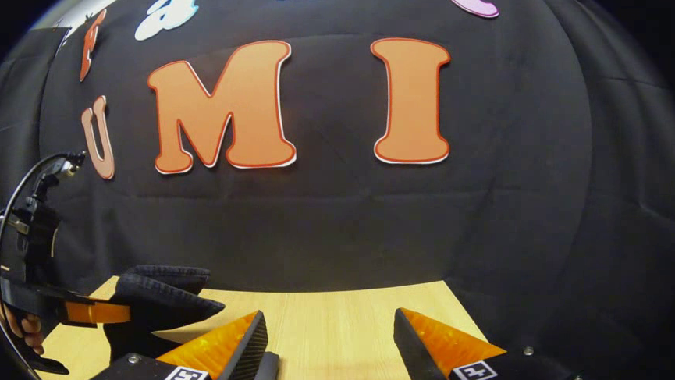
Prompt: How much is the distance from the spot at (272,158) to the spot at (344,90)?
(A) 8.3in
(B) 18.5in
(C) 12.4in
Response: (A) 8.3in

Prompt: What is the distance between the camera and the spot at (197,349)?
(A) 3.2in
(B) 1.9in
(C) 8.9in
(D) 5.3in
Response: (A) 3.2in

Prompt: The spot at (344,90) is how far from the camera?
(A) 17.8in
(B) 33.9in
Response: (A) 17.8in

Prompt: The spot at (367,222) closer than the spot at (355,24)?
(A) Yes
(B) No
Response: (B) No

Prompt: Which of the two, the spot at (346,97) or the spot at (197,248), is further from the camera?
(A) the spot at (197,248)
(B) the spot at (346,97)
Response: (A) the spot at (197,248)

